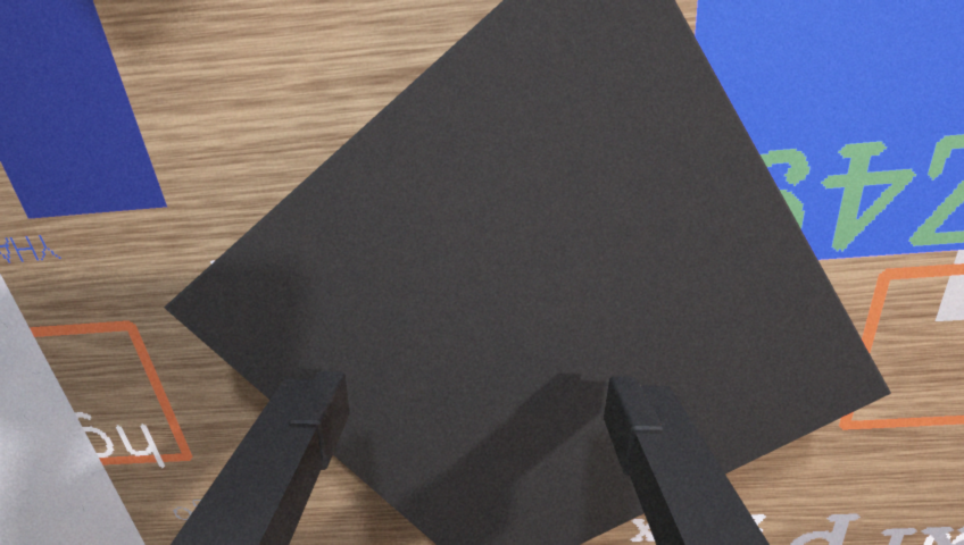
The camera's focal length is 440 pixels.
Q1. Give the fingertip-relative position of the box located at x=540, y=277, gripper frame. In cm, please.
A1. right 1.6 centimetres, up 2.5 centimetres, forward 1.6 centimetres

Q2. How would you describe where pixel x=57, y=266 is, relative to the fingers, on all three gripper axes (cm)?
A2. left 13.9 centimetres, up 1.6 centimetres, forward 4.6 centimetres

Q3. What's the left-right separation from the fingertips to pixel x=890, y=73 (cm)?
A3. right 10.9 centimetres

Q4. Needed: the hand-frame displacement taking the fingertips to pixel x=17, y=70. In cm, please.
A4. left 12.8 centimetres, up 7.5 centimetres, forward 4.6 centimetres

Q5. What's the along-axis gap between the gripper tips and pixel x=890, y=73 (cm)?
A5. 3.9 centimetres

